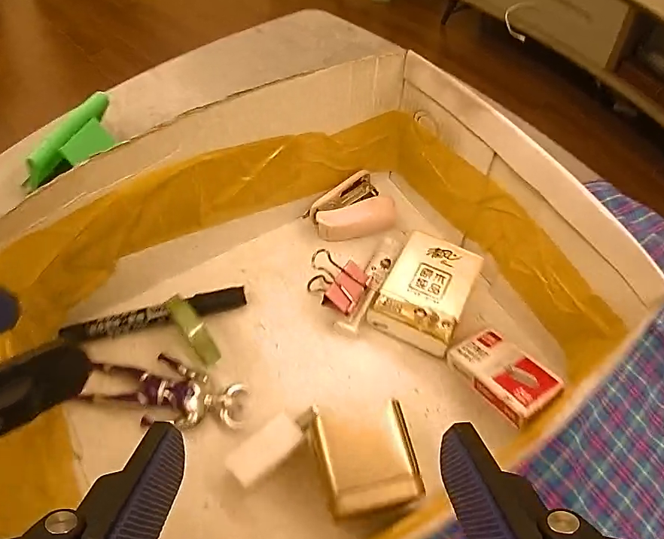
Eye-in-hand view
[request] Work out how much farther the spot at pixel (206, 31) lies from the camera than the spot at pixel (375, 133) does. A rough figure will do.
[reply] How much farther the spot at pixel (206, 31) is than the spot at pixel (375, 133) from the camera: 1148 millimetres.
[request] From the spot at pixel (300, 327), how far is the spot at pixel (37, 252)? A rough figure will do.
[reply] The direct distance between the spot at pixel (300, 327) and the spot at pixel (37, 252) works out to 174 millimetres.
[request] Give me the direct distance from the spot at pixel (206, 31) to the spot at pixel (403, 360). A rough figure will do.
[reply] The Euclidean distance from the spot at pixel (206, 31) to the spot at pixel (403, 360) measures 1586 millimetres.
